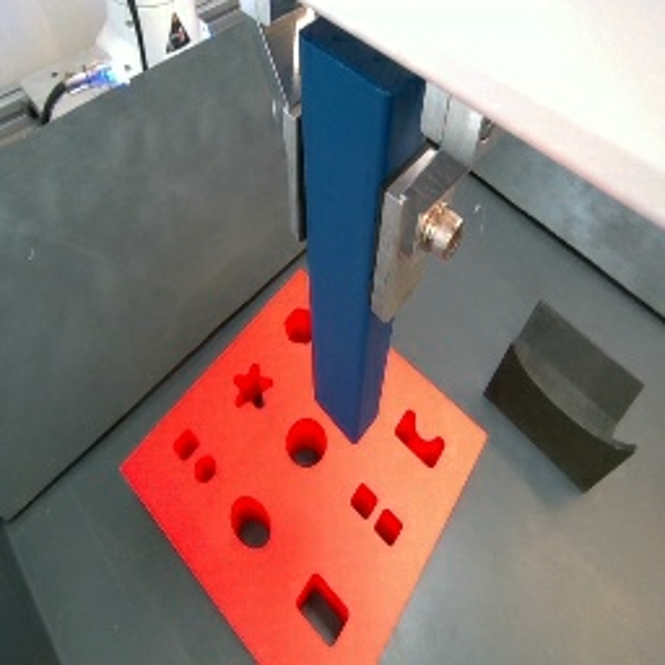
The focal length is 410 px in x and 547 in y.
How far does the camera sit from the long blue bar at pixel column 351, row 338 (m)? around 0.17 metres
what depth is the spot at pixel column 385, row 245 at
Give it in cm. around 13 centimetres
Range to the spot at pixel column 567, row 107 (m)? around 0.06 metres
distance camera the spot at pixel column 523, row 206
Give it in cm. around 57 centimetres
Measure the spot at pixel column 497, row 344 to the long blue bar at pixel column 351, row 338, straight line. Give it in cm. around 35 centimetres
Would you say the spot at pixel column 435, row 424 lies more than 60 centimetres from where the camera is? no
